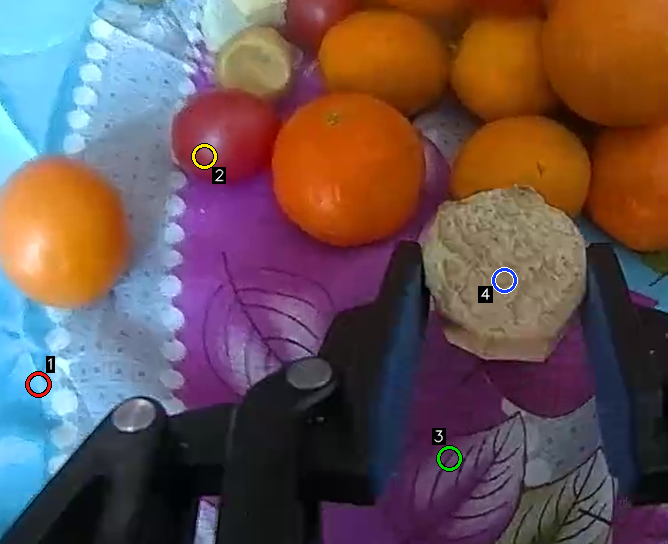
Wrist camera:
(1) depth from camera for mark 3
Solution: 12.8 cm
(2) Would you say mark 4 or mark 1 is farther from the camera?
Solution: mark 1
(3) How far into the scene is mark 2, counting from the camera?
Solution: 15.4 cm
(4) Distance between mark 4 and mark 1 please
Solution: 11.7 cm
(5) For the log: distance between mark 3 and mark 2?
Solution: 9.8 cm
